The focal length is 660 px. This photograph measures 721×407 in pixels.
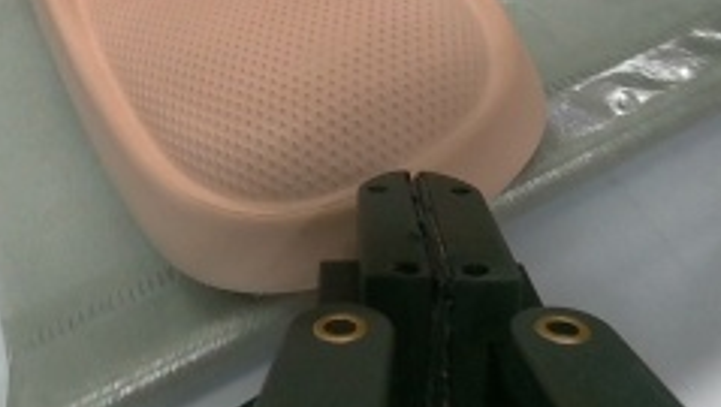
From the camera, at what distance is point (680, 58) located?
15.3 cm

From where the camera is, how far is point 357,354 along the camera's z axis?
0.230 feet

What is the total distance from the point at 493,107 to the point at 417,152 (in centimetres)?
1.7

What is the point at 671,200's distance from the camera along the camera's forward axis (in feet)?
0.45

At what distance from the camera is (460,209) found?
95mm

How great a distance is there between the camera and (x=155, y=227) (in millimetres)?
131

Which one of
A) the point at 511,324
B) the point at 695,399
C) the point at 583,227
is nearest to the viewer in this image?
the point at 511,324

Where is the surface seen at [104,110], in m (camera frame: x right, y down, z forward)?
(-0.051, -0.019, 0.132)

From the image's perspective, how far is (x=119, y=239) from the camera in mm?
147

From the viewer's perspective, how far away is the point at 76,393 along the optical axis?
0.415ft

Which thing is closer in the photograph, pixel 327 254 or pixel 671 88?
pixel 327 254

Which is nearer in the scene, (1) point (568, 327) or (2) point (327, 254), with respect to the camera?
(1) point (568, 327)

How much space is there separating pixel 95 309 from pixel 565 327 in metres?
0.10

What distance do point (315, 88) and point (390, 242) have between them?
0.04m

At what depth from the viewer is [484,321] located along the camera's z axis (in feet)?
0.26

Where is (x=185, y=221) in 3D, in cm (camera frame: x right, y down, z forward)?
(-3.3, 0.3, 12.3)

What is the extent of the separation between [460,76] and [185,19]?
0.189ft

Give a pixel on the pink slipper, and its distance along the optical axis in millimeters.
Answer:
(306, 58), 126 millimeters
